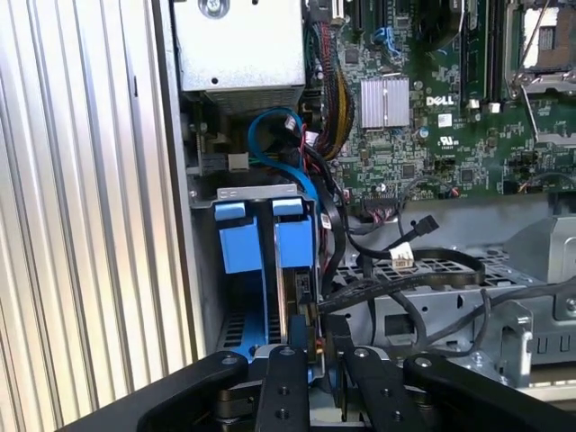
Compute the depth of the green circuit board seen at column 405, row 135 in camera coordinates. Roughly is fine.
33 cm.
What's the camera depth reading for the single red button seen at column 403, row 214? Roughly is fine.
I don't see any single red button in this image.
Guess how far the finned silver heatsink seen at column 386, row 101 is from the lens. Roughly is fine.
32 cm.
